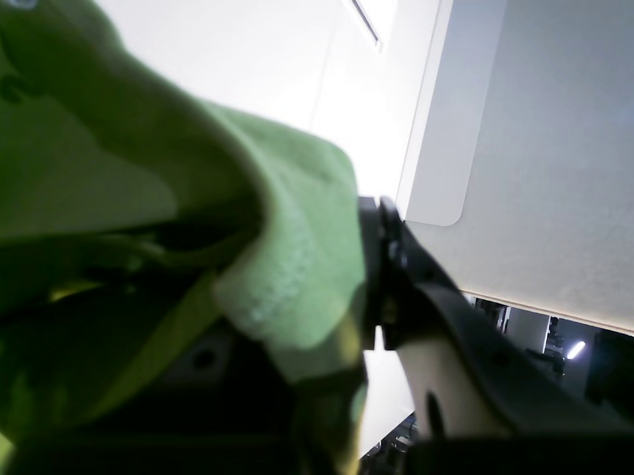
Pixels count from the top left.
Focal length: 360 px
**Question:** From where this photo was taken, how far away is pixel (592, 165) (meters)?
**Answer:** 0.470 m.

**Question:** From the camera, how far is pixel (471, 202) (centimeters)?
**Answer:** 55.3 cm.

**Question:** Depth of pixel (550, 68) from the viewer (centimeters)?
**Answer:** 51.6 cm.

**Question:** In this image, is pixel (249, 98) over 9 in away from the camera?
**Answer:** Yes.

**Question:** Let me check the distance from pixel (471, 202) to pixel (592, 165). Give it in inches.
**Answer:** 6.8 in.

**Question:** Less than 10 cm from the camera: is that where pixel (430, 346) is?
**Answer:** Yes.

